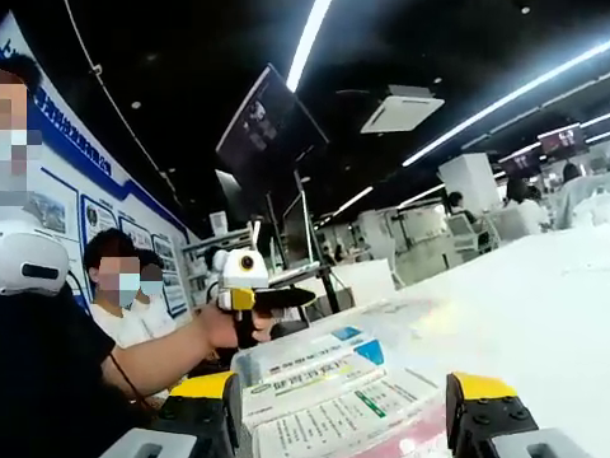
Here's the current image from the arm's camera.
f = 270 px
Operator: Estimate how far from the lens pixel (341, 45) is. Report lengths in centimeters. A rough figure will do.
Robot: Its depth is about 219 cm.
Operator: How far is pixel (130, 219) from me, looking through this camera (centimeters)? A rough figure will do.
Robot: Somewhere near 252 cm.
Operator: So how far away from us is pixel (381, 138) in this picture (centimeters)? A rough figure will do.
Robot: It's 422 cm away.
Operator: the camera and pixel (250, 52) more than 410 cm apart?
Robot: No.
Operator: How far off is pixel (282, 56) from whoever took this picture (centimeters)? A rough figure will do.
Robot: Approximately 218 cm.
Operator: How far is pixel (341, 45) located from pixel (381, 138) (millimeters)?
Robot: About 2259 mm.
